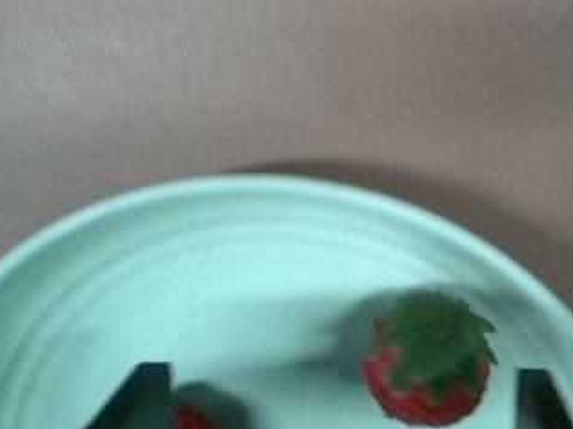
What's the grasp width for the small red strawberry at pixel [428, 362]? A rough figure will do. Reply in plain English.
I'd say 3 cm.

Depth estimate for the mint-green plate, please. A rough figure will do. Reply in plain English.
Around 19 cm.

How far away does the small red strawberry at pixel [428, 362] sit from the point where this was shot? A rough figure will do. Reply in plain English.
Depth: 16 cm.

